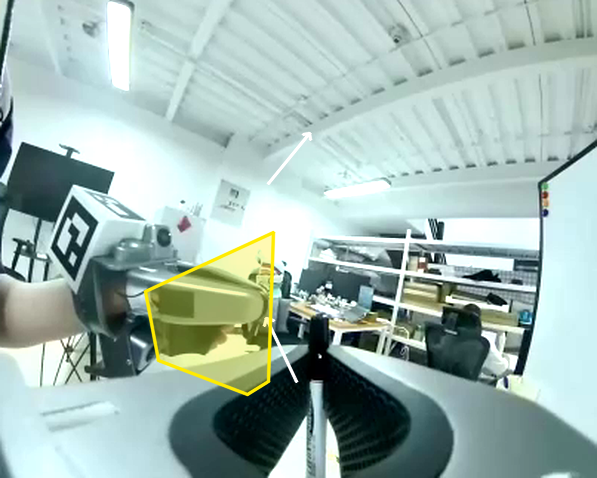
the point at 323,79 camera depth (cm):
174
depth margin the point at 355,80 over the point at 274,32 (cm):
31
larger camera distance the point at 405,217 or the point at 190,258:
point at 405,217
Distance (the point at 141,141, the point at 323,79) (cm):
233
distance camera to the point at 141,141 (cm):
242
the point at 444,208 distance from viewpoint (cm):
289
